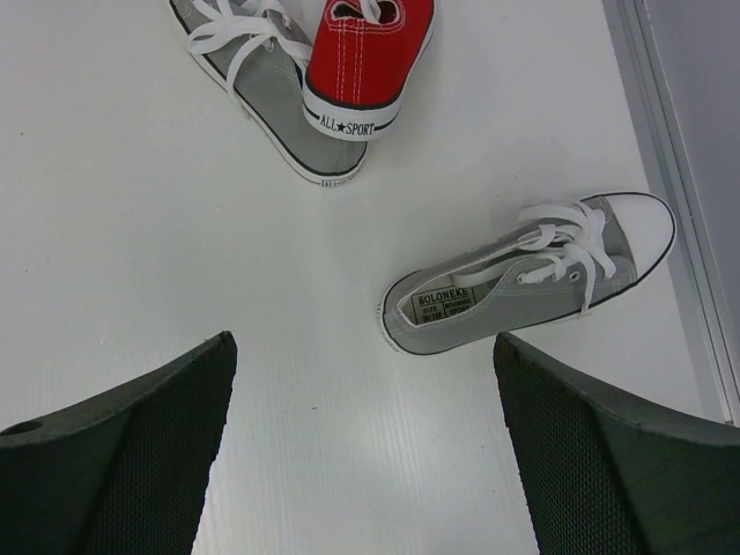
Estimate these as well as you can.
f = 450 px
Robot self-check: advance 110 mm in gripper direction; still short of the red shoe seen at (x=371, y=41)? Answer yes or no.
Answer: yes
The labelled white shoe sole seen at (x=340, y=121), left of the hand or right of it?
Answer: left
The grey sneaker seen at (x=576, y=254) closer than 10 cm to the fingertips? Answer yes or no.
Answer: no
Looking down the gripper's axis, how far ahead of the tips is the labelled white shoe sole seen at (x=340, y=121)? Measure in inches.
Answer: 6.9 in
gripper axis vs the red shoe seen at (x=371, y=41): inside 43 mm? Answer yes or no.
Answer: yes
